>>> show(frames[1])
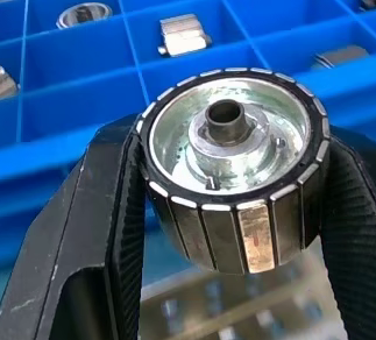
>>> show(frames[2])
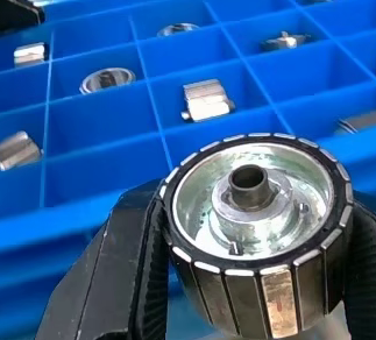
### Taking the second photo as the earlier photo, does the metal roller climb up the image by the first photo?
Yes.

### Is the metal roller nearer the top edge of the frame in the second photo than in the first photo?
No.

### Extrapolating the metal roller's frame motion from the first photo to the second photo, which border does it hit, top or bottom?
Bottom.

